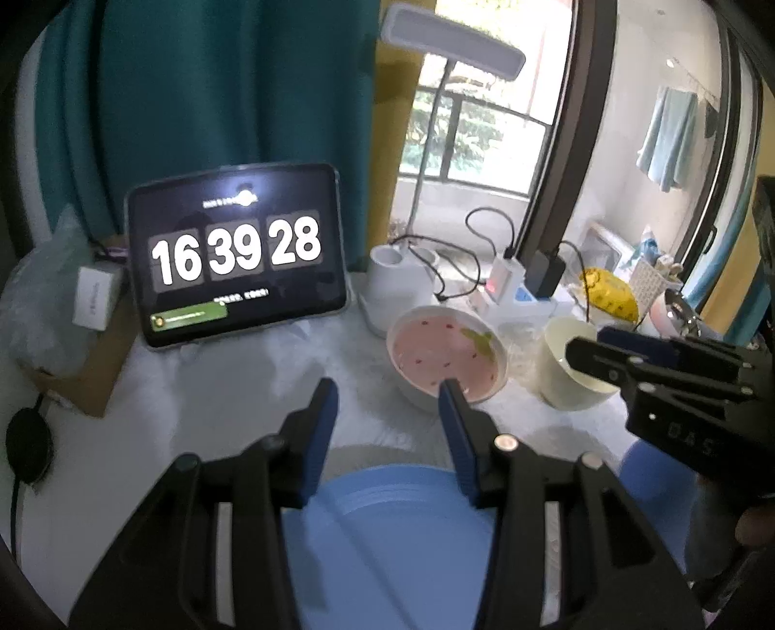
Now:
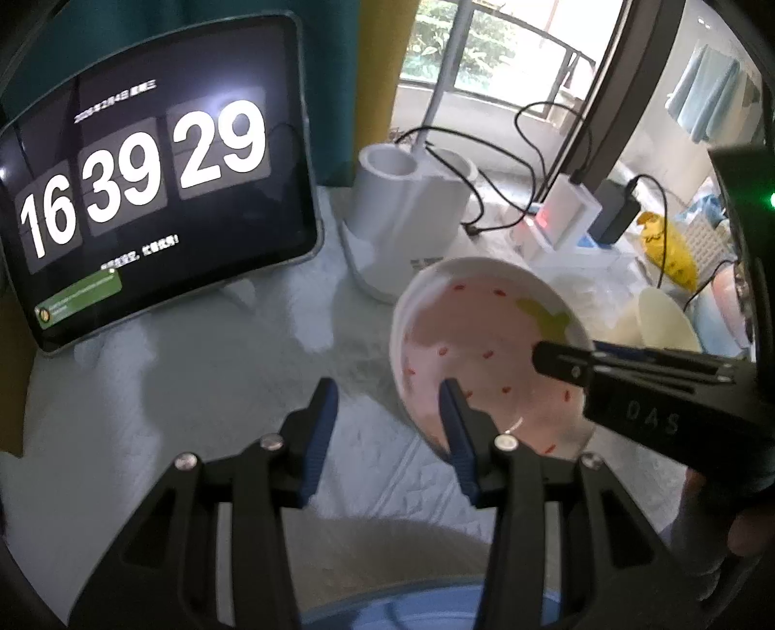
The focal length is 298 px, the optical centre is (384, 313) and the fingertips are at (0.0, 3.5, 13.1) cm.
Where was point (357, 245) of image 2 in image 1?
[368, 305]
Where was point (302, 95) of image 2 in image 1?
[339, 218]
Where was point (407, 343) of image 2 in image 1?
[395, 353]
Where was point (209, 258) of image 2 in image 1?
[285, 305]
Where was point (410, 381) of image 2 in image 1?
[400, 373]
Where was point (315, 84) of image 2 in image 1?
[345, 209]
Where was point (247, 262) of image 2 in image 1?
[307, 310]
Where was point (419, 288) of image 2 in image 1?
[400, 321]
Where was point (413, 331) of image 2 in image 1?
[398, 347]
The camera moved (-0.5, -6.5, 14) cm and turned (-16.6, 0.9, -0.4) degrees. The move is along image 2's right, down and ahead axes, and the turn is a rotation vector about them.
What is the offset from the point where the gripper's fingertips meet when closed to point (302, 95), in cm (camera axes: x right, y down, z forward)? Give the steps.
Match in image 1: (339, 218)
Lens distortion: too large to triangulate
Estimated depth ~ 14.4 cm
Right of the camera ~ -5.2 cm
Down from the camera ~ -13.6 cm
From the fingertips = (right, down, depth) - fingertips = (-5.2, -13.6, 14.4) - (0.0, 3.5, 13.1) = (-5.2, -17.1, 1.3) cm
Would the fingertips close on that exact spot? no
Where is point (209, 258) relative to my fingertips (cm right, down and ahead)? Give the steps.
Match in image 1: (285, 305)
Lens distortion: too large to triangulate
Estimated depth ~ 16.3 cm
Right of the camera ~ -11.1 cm
Down from the camera ~ -3.5 cm
From the fingertips = (right, down, depth) - fingertips = (-11.1, -3.5, 16.3) - (0.0, 3.5, 13.1) = (-11.1, -7.0, 3.2) cm
Would the fingertips close on that exact spot? no
